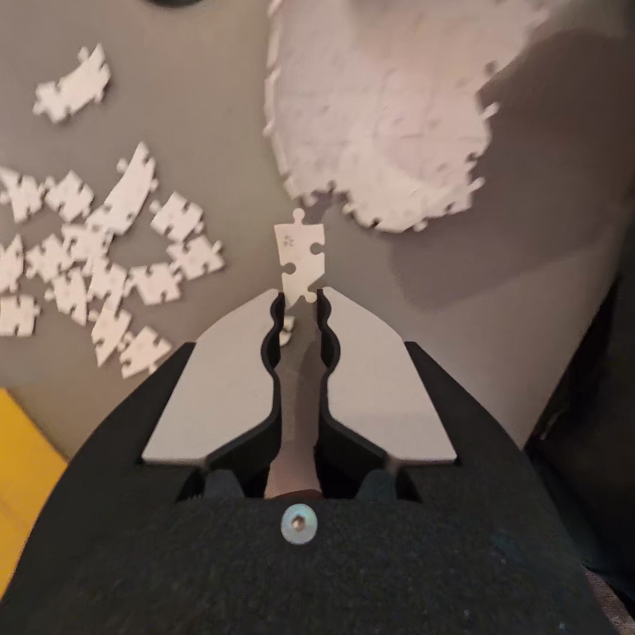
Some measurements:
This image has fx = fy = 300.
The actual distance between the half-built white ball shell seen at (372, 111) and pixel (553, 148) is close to 11.7 cm.
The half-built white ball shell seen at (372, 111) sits 18.8 cm from the camera.
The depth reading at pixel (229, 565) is 4.4 cm.
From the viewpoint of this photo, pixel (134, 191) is 21.0 cm away.
